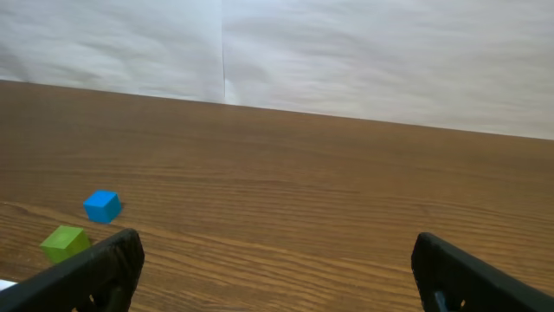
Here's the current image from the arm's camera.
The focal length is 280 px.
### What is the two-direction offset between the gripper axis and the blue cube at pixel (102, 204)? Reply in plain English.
The sideways and vertical offset from the gripper's axis to the blue cube at pixel (102, 204) is 0.201 meters left and 0.125 meters down.

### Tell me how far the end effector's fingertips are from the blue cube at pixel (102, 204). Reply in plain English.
Distance from the claw tips to the blue cube at pixel (102, 204) is estimated at 0.299 meters.

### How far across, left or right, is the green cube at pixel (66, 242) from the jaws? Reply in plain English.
With respect to the gripper tips, the lateral displacement of the green cube at pixel (66, 242) is 0.205 meters left.

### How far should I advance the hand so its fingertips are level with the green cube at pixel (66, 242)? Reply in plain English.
In the gripper's forward direction, the gap from the tips to the green cube at pixel (66, 242) measures 0.124 meters.

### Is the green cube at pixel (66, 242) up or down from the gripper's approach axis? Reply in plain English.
For pointing at the green cube at pixel (66, 242), the required vertical shift in gripper coordinates is down.

